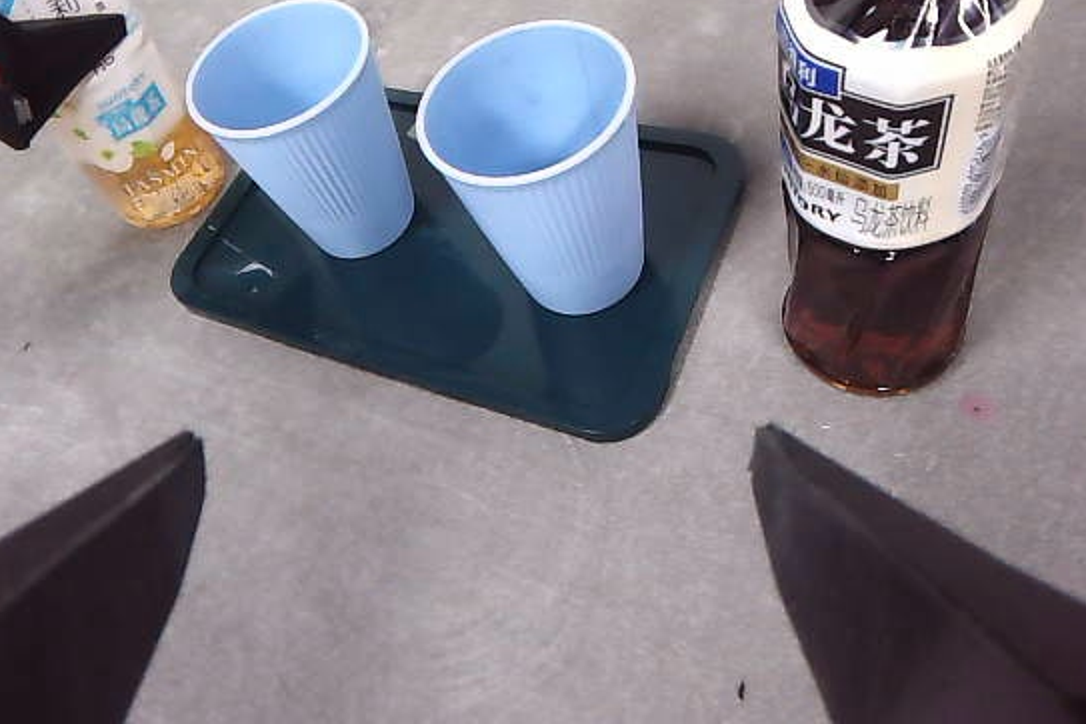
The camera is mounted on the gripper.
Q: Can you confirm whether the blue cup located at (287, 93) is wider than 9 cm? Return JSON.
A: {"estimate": false}
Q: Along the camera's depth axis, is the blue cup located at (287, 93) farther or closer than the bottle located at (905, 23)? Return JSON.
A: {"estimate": "farther"}
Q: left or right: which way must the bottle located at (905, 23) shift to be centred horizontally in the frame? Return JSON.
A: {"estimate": "left"}
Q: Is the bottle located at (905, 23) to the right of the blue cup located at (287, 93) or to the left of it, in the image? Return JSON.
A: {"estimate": "right"}
